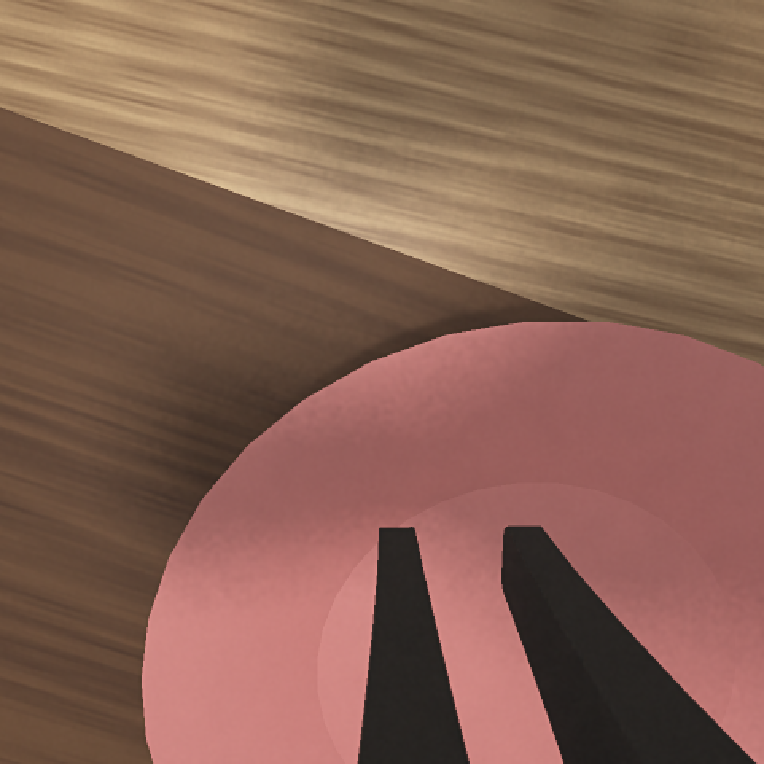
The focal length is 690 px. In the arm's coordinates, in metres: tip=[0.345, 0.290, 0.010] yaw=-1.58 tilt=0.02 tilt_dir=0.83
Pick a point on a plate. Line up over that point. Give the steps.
Plate: at (473, 451)
Where the gripper would land: (440, 491)
Gap right in the picture ≈ 0.006 m
Gap up in the picture ≈ 0.011 m
Picture right, in the arm's axes = (cos(yaw), sin(yaw)) = (cos(-1.58), sin(-1.58)) = (-0.009, -1.000)
Picture up, in the arm's axes = (-sin(yaw), cos(yaw)) = (1.000, -0.009)
Move = gap right × picture right + gap up × picture up = 0.006 × (-0.009, -1.000) + 0.011 × (1.000, -0.009) = (0.011, -0.006) m
New position = tip + move = (0.345, 0.290) + (0.011, -0.006) = (0.356, 0.284) m
Length of the move = √(0.011² + (-0.006)²) = 0.013 m
Already lined up (within 0.02 m)? 0.013 < 0.02, so yes
